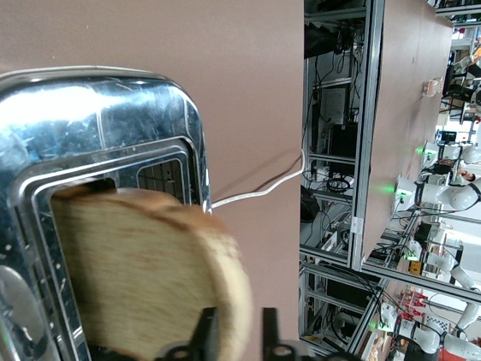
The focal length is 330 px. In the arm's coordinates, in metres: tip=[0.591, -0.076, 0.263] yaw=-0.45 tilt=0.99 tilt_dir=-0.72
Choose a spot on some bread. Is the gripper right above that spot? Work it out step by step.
Bread: at (141, 272)
Spot straight below the gripper: (240, 325)
Gap right in the picture ≈ -0.014 m
Gap up in the picture ≈ 0.020 m
Picture right, in the arm's axes = (cos(yaw), sin(yaw)) = (cos(-0.45), sin(-0.45)) = (0.900, -0.435)
Picture up, in the arm's axes = (-sin(yaw), cos(yaw)) = (0.435, 0.900)
Move = gap right × picture right + gap up × picture up = -0.014 × (0.900, -0.435) + 0.020 × (0.435, 0.900) = (-0.004, 0.024) m
New position = tip + move = (0.591, -0.076) + (-0.004, 0.024) = (0.587, -0.052) m
Distance to move = √((-0.004)² + 0.024²) = 0.024 m
Lined up (within 0.02 m)? 0.024 ≥ 0.02, so no
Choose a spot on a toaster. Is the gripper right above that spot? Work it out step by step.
Toaster: at (115, 110)
Spot straight below the gripper: (240, 325)
Gap right in the picture ≈ 0.007 m, after correcting for the viewing angle (in raw pixels, the point is left of the landing spot)
Gap up in the picture ≈ 0.101 m
Picture right, in the arm's axes = (cos(yaw), sin(yaw)) = (cos(-0.45), sin(-0.45)) = (0.900, -0.435)
Picture up, in the arm's axes = (-sin(yaw), cos(yaw)) = (0.435, 0.900)
Move = gap right × picture right + gap up × picture up = 0.007 × (0.900, -0.435) + 0.101 × (0.435, 0.900) = (0.050, 0.088) m
New position = tip + move = (0.591, -0.076) + (0.050, 0.088) = (0.641, 0.012) m
Distance to move = √(0.050² + 0.088²) = 0.101 m
Lined up (within 0.02 m)? 0.101 ≥ 0.02, so no
